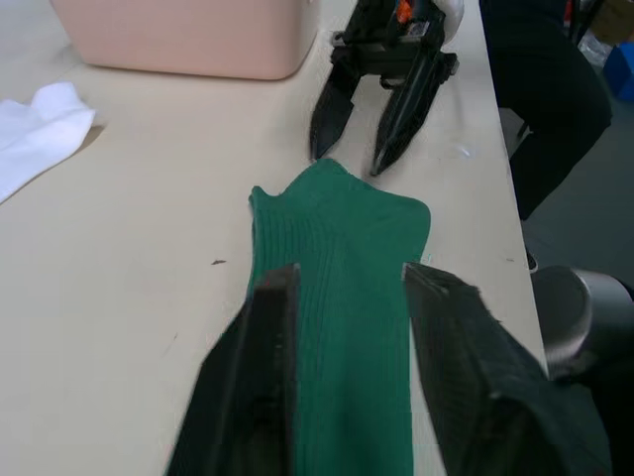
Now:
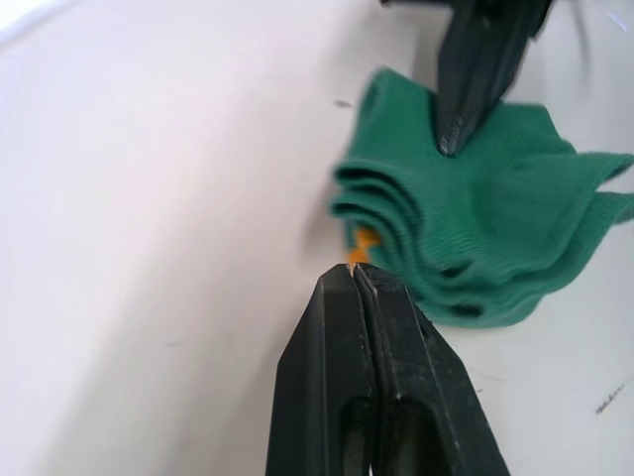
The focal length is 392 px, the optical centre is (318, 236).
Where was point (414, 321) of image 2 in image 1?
on the gripper
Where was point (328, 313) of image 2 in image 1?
on the gripper
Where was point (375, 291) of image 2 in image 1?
on the gripper
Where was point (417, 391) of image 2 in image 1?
on the gripper
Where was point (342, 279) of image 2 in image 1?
on the gripper
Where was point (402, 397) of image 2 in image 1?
on the gripper
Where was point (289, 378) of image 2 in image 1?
on the gripper
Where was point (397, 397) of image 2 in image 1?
on the gripper
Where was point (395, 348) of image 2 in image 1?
on the gripper
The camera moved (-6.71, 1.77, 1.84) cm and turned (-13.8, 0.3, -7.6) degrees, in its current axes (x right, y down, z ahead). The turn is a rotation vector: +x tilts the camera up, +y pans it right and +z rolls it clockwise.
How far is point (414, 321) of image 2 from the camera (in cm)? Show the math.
Match in image 1: it moves with the camera, so can't triangulate
Depth by eye: about 6.9 cm
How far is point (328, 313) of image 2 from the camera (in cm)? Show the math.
Match in image 1: it moves with the camera, so can't triangulate
Depth by eye: about 6.9 cm
